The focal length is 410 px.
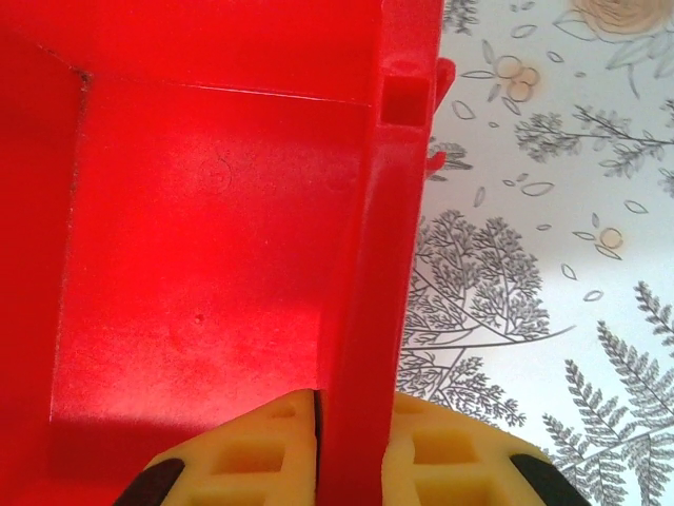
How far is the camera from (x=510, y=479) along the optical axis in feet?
0.186

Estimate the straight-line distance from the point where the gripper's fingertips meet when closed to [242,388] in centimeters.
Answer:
6.4

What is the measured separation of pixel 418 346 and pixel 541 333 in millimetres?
44

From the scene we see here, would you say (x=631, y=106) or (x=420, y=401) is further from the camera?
(x=631, y=106)

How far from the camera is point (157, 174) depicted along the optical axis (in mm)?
143

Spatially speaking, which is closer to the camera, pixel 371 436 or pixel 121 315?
pixel 371 436

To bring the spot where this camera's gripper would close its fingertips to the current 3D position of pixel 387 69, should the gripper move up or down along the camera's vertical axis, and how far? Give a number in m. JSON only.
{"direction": "up", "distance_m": 0.064}

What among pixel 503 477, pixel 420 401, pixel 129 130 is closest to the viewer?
pixel 503 477

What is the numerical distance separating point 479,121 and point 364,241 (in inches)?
4.17

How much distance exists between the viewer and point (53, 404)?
14.3 centimetres

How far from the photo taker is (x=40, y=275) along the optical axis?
5.22 inches

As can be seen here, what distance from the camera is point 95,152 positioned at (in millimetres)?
141

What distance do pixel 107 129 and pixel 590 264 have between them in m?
0.177

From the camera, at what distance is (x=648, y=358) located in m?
0.146

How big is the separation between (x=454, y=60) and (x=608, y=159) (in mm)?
66

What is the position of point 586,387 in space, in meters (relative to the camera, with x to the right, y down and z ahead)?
(0.088, 0.048, 0.146)

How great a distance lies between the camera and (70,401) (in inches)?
5.65

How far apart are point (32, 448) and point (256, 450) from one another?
115mm

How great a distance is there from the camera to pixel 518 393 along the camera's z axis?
14.6cm

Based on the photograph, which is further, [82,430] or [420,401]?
[82,430]

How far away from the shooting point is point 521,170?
0.484ft

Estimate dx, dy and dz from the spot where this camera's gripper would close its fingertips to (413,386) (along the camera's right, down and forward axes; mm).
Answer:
(25, 12, 54)

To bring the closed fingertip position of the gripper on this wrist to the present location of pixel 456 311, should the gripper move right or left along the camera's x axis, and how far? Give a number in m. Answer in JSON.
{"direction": "right", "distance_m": 0.041}

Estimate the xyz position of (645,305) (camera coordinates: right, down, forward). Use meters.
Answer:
(0.110, 0.019, 0.146)

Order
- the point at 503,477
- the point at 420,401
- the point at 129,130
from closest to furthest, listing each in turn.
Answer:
the point at 503,477, the point at 420,401, the point at 129,130

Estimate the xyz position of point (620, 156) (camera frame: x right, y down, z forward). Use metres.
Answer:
(0.102, -0.035, 0.147)

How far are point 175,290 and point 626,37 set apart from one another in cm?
18.6
